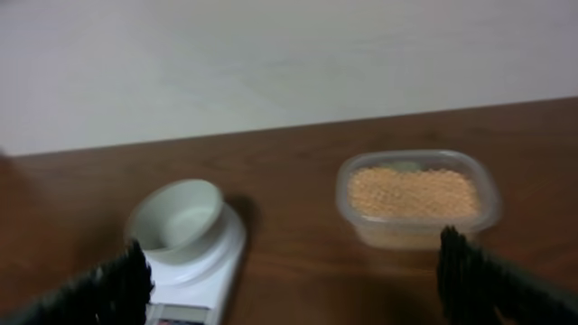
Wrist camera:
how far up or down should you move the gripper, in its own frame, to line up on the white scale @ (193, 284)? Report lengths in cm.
It's 20.9 centimeters down in the gripper's frame.
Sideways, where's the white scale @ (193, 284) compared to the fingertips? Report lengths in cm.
11.2 centimeters to the left.
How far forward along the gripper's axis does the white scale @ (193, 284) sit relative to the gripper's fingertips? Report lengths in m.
0.184 meters or so.
